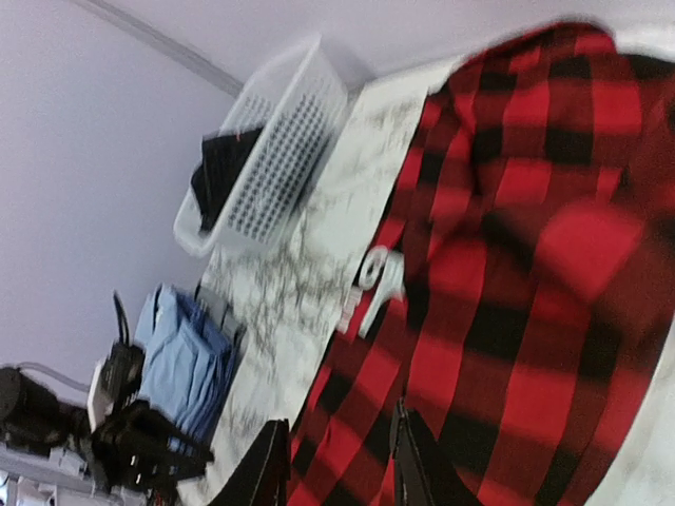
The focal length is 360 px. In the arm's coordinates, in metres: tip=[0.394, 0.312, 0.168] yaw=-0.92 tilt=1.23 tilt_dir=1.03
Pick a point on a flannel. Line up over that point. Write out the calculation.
Flannel: pixel (531, 211)
Going straight down, the gripper lands at: (508, 436)
Error right in the image ~ 0.055 m
Error up in the image ~ 0.129 m
Image right, in the arm's axes = (cos(yaw), sin(yaw)) = (cos(-0.92), sin(-0.92)) = (0.606, -0.796)
Image up, in the arm's axes = (-sin(yaw), cos(yaw)) = (0.796, 0.606)
Move = error right * image right + error up * image up = 0.055 * (0.606, -0.796) + 0.129 * (0.796, 0.606) = (0.136, 0.034) m
New position = tip + move = (0.394, 0.312) + (0.136, 0.034) = (0.530, 0.346) m
Length of the move = sqrt(0.136**2 + 0.034**2) = 0.140 m
Already lined up (within 0.02 m)? 0.140 >= 0.02, so no
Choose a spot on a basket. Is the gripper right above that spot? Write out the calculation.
Basket: pixel (296, 95)
Going straight down, the gripper lands at: (508, 436)
Error right in the image ~ -0.133 m
Error up in the image ~ 0.418 m
Image right, in the arm's axes = (cos(yaw), sin(yaw)) = (cos(-0.92), sin(-0.92)) = (0.606, -0.796)
Image up, in the arm's axes = (-sin(yaw), cos(yaw)) = (0.796, 0.606)
Move = error right * image right + error up * image up = -0.133 * (0.606, -0.796) + 0.418 * (0.796, 0.606) = (0.252, 0.359) m
New position = tip + move = (0.394, 0.312) + (0.252, 0.359) = (0.646, 0.671) m
Length of the move = sqrt(0.252**2 + 0.359**2) = 0.439 m
Lined up (within 0.02 m)? 0.439 >= 0.02, so no
